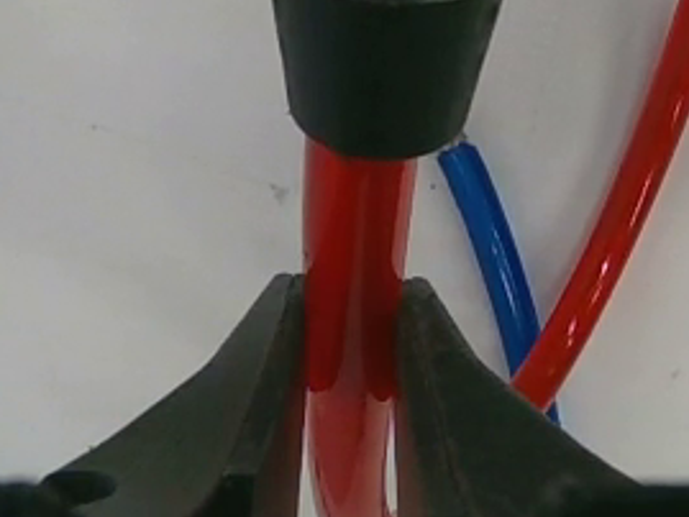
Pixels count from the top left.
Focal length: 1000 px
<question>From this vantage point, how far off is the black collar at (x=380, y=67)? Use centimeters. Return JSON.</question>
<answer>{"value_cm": 9.2}</answer>
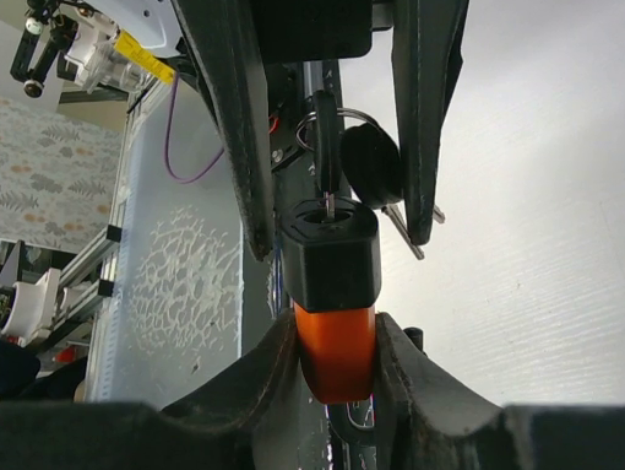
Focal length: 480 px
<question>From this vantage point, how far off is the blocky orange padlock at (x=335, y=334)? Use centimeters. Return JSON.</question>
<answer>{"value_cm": 11.3}</answer>
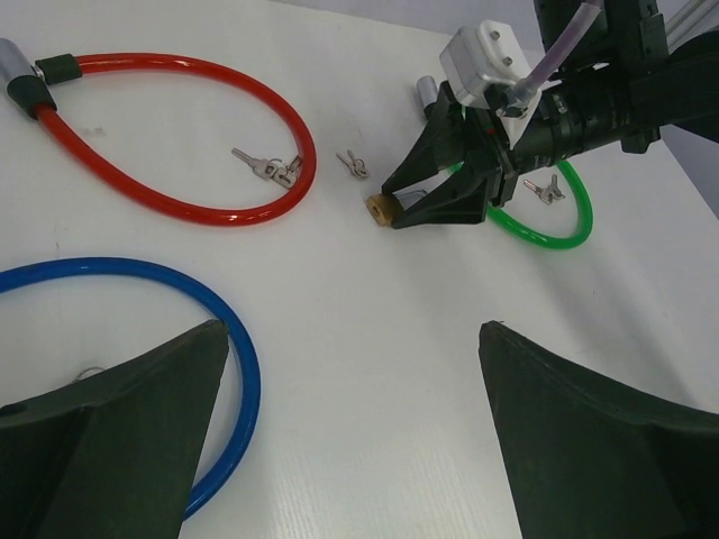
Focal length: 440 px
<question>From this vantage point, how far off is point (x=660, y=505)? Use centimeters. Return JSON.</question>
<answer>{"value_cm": 6.2}</answer>
